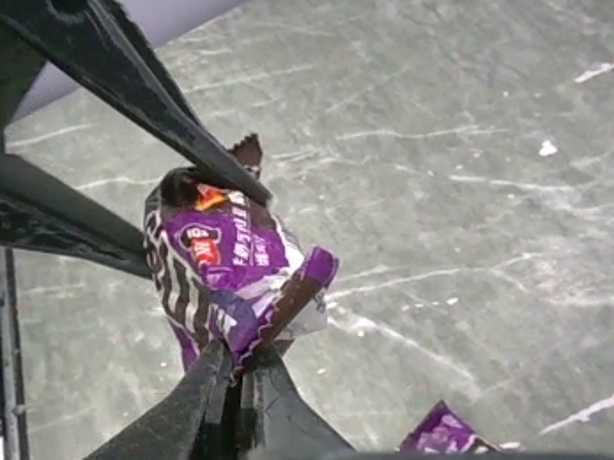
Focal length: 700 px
the spot at pixel column 193, row 207 distance to camera ... 17.6 cm
camera depth of the spot at pixel column 356, row 80 ... 60.3 cm
the spot at pixel column 57, row 317 ↔ the spot at pixel column 193, row 207 distance ... 42.6 cm
the spot at pixel column 393, row 46 ↔ the spot at pixel column 85, row 170 distance ... 30.1 cm
